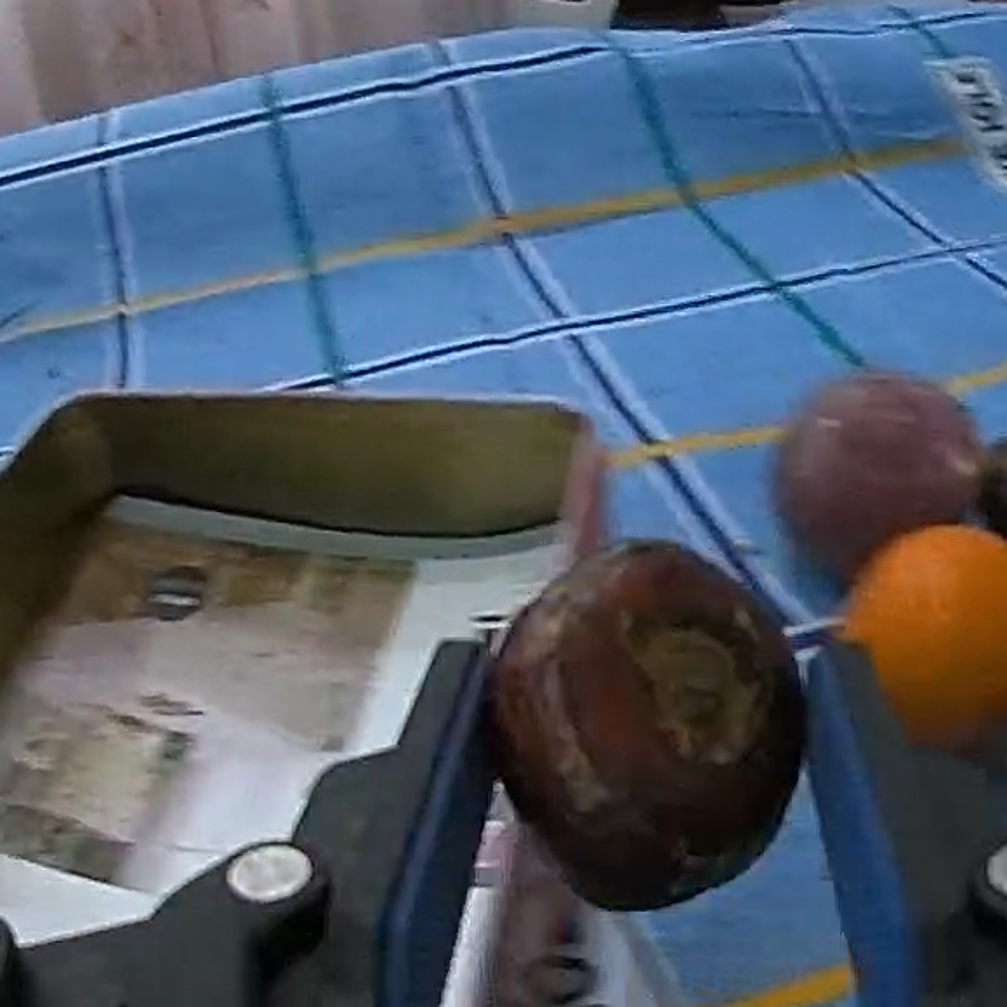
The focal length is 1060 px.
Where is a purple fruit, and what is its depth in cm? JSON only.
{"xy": [879, 467], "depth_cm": 22.6}
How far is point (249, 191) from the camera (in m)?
0.401
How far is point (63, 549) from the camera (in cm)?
25.1
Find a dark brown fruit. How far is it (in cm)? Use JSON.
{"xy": [646, 724], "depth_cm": 10.5}
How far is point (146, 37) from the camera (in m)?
1.258
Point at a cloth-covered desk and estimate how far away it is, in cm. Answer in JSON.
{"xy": [681, 259], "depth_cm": 39.2}
